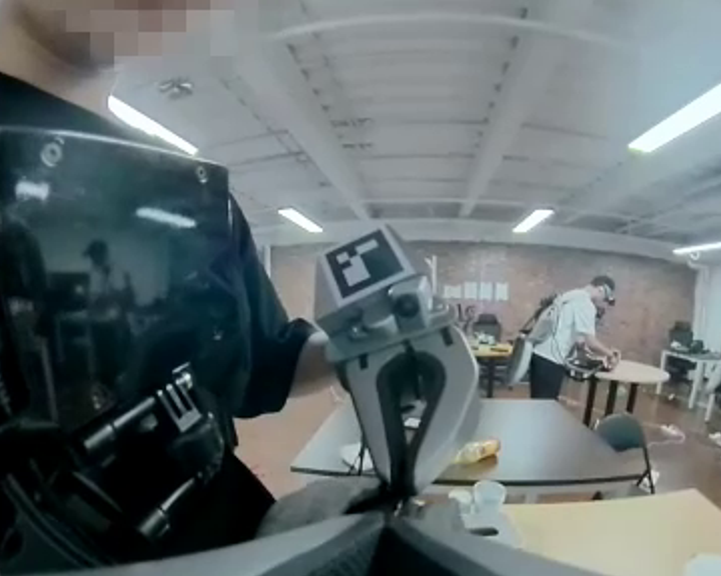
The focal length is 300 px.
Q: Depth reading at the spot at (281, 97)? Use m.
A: 2.01
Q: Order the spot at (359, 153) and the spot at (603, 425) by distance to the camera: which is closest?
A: spot at (603, 425)
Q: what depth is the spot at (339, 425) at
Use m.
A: 1.26
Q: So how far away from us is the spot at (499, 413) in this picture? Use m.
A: 1.30
